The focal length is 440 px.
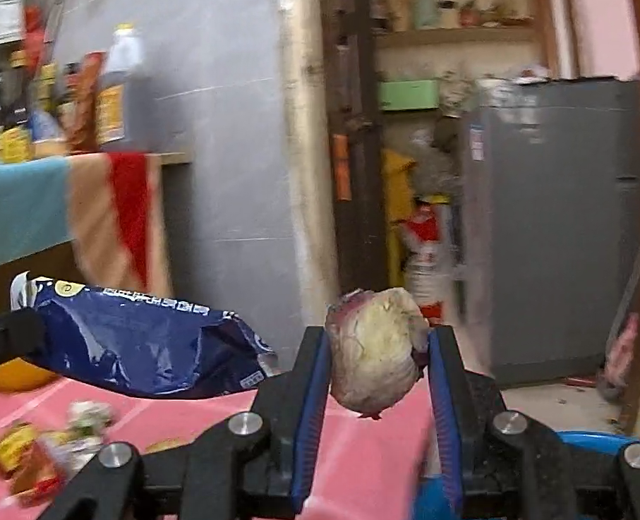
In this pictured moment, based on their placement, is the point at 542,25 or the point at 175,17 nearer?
the point at 175,17

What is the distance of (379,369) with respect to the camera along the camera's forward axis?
110 millimetres

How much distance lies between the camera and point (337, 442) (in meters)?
0.289

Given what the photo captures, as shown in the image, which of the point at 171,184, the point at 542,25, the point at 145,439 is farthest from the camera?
the point at 542,25

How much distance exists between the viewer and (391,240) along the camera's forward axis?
1663mm

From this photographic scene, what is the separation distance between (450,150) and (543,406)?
3.222 ft

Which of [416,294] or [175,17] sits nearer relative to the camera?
[175,17]

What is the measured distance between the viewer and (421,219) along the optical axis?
160.5 cm

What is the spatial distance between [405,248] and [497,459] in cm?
163.7

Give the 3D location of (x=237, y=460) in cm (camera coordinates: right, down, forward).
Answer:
(-1.6, 3.7, 7.3)

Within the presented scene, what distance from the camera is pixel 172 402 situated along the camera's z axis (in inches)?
15.19

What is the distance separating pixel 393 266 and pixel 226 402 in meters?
1.362

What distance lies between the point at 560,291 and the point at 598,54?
92.3cm

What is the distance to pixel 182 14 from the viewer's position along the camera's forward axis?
2.410 feet

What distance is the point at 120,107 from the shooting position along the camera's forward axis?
0.627 meters

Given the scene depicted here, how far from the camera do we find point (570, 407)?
3.198 ft

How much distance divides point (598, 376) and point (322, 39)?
3.713ft

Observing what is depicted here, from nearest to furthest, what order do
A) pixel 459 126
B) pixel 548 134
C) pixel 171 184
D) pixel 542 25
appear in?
1. pixel 171 184
2. pixel 548 134
3. pixel 459 126
4. pixel 542 25

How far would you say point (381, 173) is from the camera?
1.538 m

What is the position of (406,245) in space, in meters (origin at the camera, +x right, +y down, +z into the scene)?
(0.333, -0.057, 1.648)

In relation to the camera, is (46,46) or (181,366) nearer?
(181,366)

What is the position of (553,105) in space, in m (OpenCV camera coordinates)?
(0.571, -0.381, 0.911)

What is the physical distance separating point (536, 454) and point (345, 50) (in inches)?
62.69
